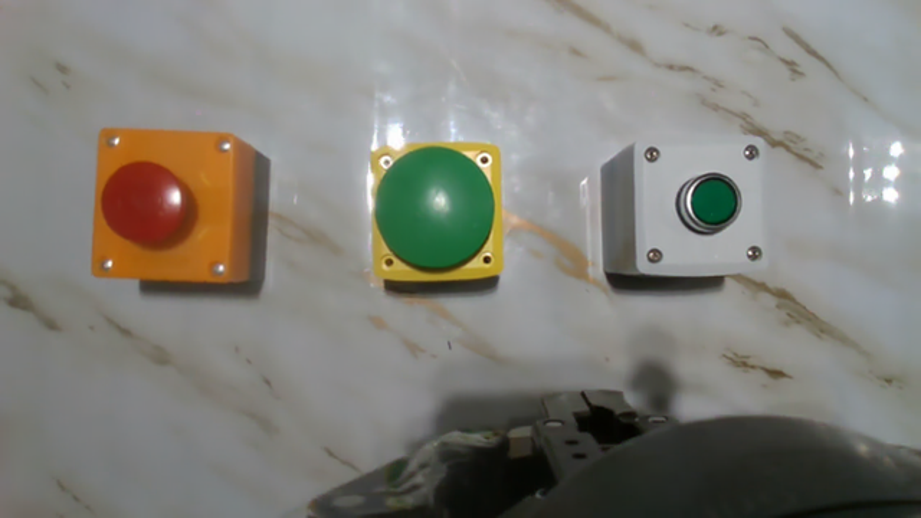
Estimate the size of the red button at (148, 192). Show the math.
Physical size ≈ 3.9 cm
Edge pixels: (126, 237), (162, 166)
Size in pixels = √((162 - 126)² + (237 - 166)²) = 80 px
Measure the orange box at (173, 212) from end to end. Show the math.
Physical size ≈ 7.8 cm
Edge pixels: (170, 281), (177, 131)
Size in pixels = √((177 - 170)² + (281 - 131)²) = 150 px
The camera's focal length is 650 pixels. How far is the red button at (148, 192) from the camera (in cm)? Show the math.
Distance from the camera = focal length · physical size / size in pixels = 650 · 3.9 / 80 = 31.7 cm
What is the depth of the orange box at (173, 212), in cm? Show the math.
Distance from the camera = focal length · physical size / size in pixels = 650 · 7.8 / 150 = 33.8 cm
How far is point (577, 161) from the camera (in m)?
0.41
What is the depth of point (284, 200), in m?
0.41
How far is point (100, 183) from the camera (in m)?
0.34
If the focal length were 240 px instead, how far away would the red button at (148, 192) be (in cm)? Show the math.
Distance from the camera = focal length · physical size / size in pixels = 240 · 3.9 / 80 = 11.7 cm
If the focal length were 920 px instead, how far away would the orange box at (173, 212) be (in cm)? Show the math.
Distance from the camera = focal length · physical size / size in pixels = 920 · 7.8 / 150 = 47.8 cm
